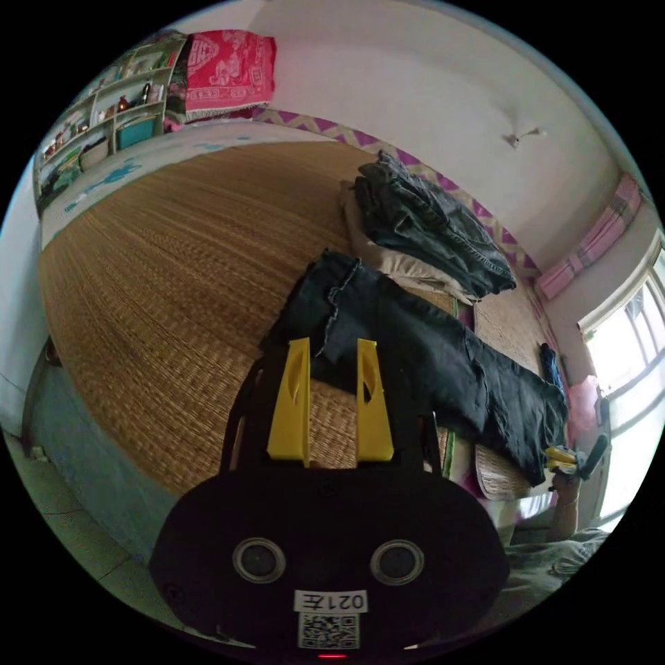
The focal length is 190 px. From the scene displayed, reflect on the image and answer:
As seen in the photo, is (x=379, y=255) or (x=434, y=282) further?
(x=434, y=282)

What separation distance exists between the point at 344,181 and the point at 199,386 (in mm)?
617

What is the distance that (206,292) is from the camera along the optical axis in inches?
9.02

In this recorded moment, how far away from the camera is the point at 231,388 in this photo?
18.9cm

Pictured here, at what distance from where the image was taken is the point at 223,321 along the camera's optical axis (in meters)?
0.220

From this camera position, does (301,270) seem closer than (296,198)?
Yes

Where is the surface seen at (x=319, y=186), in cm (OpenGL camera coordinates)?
(-5.0, 47.5, -50.2)

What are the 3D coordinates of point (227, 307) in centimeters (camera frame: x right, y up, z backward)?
(-14.1, 4.1, -23.1)

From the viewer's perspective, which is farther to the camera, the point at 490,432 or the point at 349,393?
the point at 490,432

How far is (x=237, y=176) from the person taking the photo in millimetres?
411

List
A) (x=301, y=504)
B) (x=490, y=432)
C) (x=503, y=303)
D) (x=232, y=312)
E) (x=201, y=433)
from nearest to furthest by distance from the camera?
(x=301, y=504), (x=201, y=433), (x=232, y=312), (x=490, y=432), (x=503, y=303)

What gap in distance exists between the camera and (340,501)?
43mm

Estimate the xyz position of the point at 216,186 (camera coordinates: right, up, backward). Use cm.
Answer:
(-31.2, 39.6, -35.9)

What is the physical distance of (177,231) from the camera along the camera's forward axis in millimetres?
258

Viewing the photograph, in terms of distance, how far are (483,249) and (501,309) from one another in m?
0.437

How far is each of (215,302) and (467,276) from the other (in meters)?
0.505

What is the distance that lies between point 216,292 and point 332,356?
7.09 inches

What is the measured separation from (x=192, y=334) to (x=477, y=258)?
523 mm

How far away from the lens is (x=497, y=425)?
295 mm

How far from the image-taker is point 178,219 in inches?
10.65

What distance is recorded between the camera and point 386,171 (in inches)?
10.84

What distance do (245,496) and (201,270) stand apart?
30.2 centimetres

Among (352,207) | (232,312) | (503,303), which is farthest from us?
(503,303)
